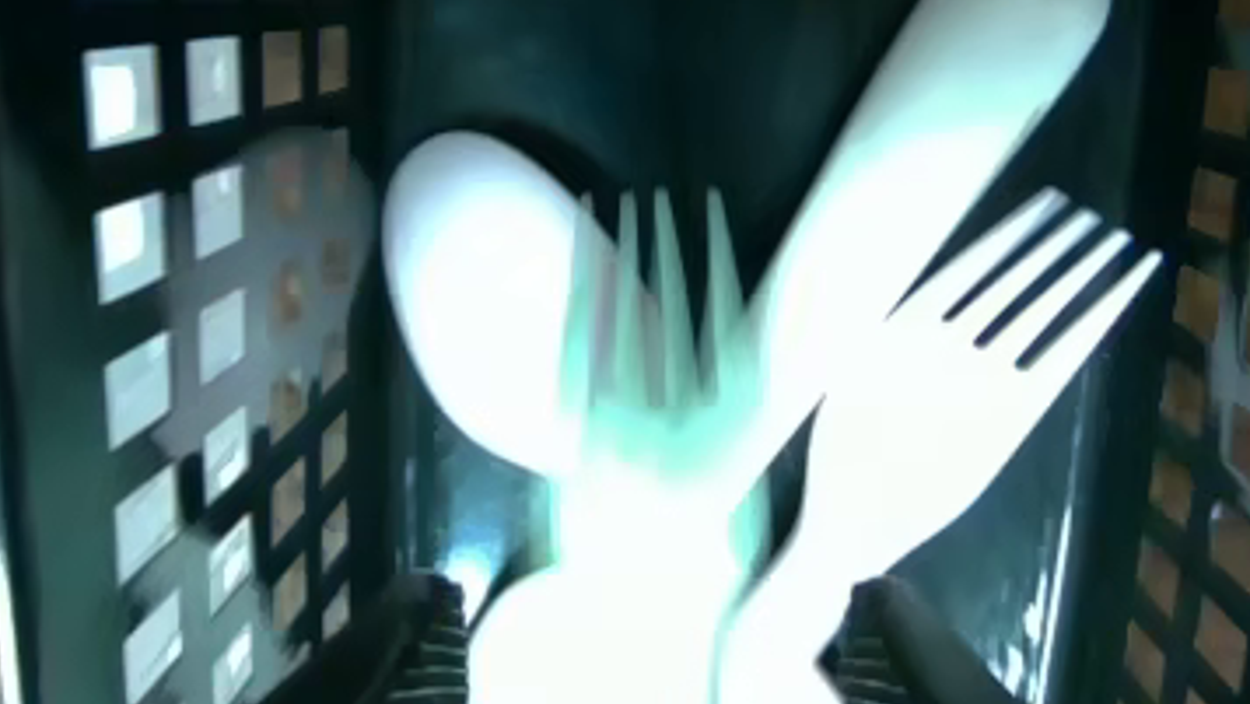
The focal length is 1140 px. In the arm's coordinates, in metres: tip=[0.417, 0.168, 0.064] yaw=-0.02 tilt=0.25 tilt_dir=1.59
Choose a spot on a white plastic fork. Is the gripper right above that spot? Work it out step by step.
White plastic fork: pixel (933, 408)
Where the gripper would land: (653, 429)
Error right in the picture ≈ 0.037 m
Error up in the picture ≈ 0.003 m
Picture right, in the arm's axes = (cos(yaw), sin(yaw)) = (cos(-0.02), sin(-0.02)) = (1.000, -0.020)
Picture up, in the arm's axes = (-sin(yaw), cos(yaw)) = (0.020, 1.000)
Move = error right × picture right + error up × picture up = 0.037 × (1.000, -0.020) + 0.003 × (0.020, 1.000) = (0.037, 0.002) m
New position = tip + move = (0.417, 0.168) + (0.037, 0.002) = (0.454, 0.170) m
Length of the move = √(0.037² + 0.002²) = 0.037 m
Lined up (within 0.02 m)? 0.037 ≥ 0.02, so no
